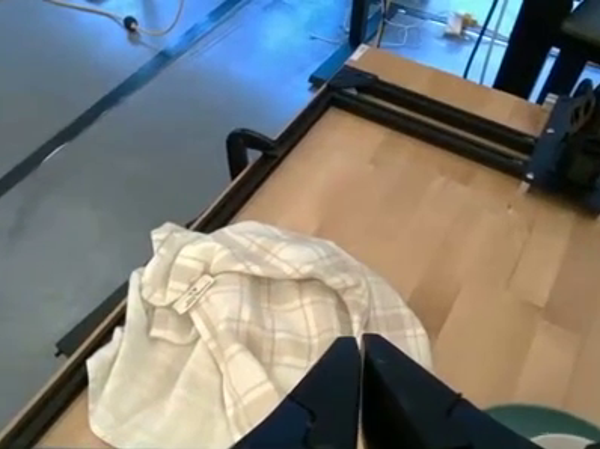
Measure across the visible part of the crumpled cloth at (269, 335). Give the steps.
True span ~ 32.1 cm
Edges: (111, 339), (425, 332)
Span in pixels = sqrt((425 - 111)**2 + (339 - 332)**2) = 314 px
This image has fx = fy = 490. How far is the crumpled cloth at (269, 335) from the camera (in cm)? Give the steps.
Depth = focal length * true span / span in pixels = 490 * 32.1 / 314 = 50.1 cm
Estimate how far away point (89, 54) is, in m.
2.245
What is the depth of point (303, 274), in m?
0.519
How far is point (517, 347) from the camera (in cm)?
53.4
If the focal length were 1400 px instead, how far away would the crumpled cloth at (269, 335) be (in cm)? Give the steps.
Depth = focal length * true span / span in pixels = 1400 * 32.1 / 314 = 143.1 cm
